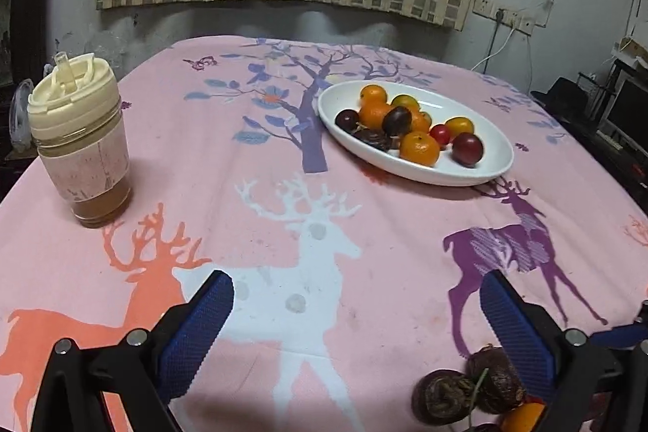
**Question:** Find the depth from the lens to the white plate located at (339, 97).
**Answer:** 401 millimeters

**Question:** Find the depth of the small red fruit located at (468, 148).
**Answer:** 331 millimeters

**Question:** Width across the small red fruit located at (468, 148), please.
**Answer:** 39 millimeters

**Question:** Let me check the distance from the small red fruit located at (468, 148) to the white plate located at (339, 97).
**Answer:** 185 millimeters

